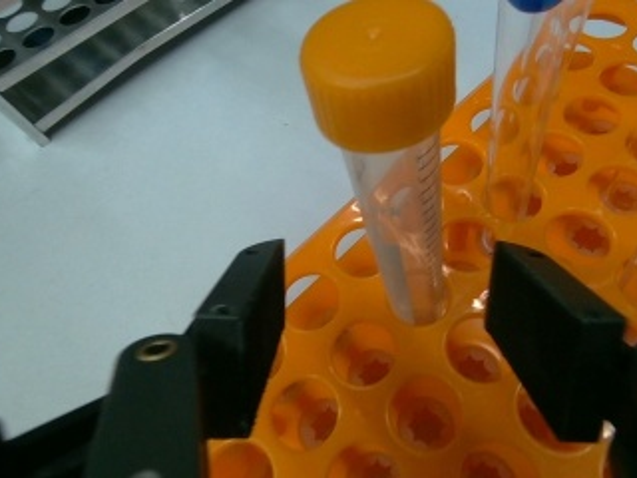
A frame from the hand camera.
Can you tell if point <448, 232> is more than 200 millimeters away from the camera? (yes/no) no
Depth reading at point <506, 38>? 92 millimeters
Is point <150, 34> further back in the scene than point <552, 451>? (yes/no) yes
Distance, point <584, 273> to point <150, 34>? 279 millimeters
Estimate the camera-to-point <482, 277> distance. 122 millimeters
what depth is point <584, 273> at 117 millimeters
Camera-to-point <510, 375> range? 108 millimeters
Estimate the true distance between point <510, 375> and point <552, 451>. 19 millimeters
